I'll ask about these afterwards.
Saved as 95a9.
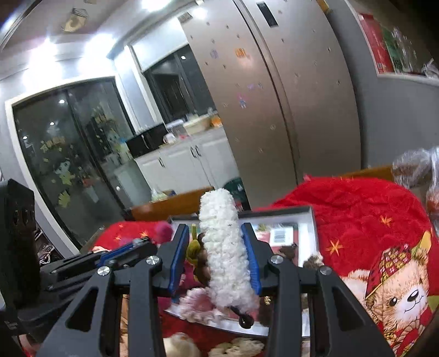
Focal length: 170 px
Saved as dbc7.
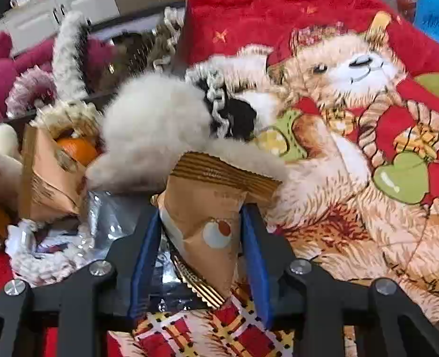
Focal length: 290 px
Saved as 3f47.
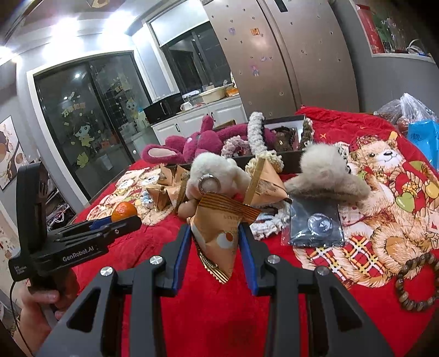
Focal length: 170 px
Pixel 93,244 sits 114 mm from the camera.
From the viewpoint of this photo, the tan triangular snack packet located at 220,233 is 112 mm away.
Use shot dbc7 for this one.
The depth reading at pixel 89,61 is 244 mm.
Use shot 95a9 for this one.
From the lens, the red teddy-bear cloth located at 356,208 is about 224 mm away.
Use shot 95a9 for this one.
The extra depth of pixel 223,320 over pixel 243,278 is 69 mm.
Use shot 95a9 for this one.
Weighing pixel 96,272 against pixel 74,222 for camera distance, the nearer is pixel 96,272.
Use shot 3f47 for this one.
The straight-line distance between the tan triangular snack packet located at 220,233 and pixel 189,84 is 2444 mm.
